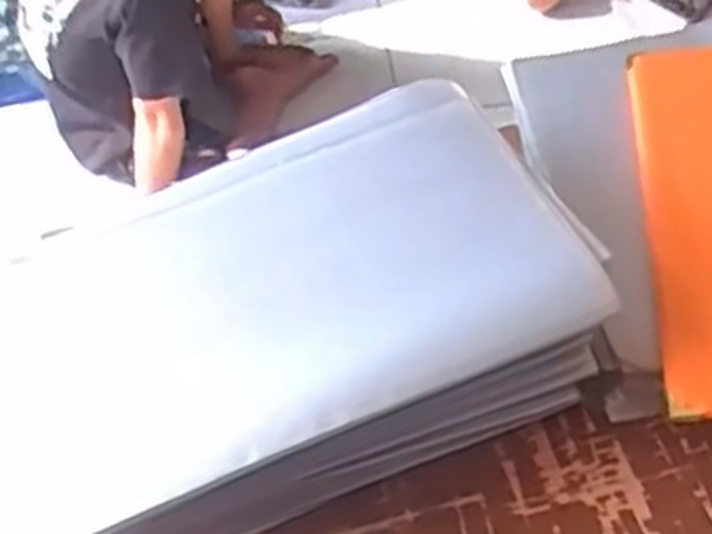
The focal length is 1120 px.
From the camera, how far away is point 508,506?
0.701 metres

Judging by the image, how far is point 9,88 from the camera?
2642mm

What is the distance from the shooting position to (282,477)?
0.662 metres

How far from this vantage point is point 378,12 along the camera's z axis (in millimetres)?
2716

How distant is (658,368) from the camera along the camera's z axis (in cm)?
71.3

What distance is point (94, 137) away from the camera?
89.46 inches

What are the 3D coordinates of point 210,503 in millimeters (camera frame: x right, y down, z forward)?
(-82, 136, 654)

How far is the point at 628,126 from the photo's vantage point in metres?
0.844

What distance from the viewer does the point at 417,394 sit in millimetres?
644

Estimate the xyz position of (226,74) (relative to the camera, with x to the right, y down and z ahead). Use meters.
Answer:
(-0.269, -0.408, 2.508)

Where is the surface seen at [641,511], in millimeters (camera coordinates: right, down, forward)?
(180, 154, 684)

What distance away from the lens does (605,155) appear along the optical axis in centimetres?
83.9

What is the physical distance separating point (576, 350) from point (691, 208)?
0.170 meters
